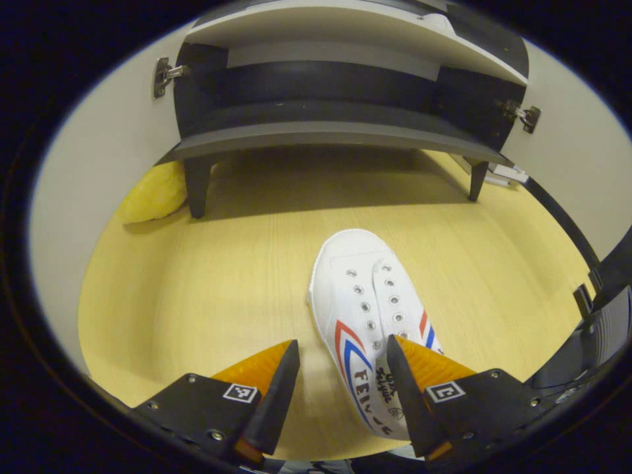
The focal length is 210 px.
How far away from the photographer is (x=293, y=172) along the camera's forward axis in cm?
32.8

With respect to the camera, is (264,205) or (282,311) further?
(264,205)

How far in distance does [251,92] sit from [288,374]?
46.5cm

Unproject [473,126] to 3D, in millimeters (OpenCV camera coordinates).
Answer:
(290, -248, 264)

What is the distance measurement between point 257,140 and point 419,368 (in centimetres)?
22.6

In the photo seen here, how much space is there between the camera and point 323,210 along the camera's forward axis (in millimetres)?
267

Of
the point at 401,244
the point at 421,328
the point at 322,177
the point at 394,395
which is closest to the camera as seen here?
the point at 394,395

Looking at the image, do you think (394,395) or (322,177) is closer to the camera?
(394,395)

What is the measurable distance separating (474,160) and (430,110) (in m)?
0.230

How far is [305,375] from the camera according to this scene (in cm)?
13.6

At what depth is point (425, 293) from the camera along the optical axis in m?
0.182

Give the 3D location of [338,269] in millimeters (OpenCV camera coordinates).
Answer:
(17, 30, 167)

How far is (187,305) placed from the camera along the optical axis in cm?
17.8

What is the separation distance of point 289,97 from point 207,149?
10.73 inches

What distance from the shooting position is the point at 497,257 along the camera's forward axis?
21.4 cm

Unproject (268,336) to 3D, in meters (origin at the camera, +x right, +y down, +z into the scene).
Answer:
(-0.044, 0.097, 0.160)

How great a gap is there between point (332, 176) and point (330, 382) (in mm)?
311

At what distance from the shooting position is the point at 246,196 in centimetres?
28.6

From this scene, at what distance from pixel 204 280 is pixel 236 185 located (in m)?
0.178

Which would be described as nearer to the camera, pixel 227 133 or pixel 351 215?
pixel 227 133

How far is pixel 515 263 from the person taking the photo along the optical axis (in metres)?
0.204

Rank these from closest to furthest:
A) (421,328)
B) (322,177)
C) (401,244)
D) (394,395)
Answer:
(394,395) < (421,328) < (401,244) < (322,177)

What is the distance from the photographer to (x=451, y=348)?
0.450ft
